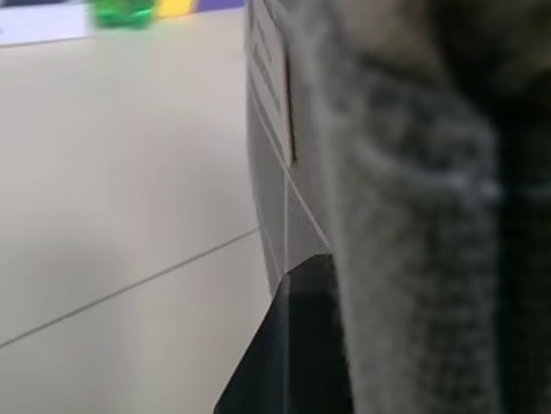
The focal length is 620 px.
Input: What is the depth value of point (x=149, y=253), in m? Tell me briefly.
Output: Close to 0.259 metres.
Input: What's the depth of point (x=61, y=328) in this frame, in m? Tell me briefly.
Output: Roughly 0.215 metres from the viewpoint.
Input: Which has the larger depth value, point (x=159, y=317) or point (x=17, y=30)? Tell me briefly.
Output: Looks like point (x=17, y=30).
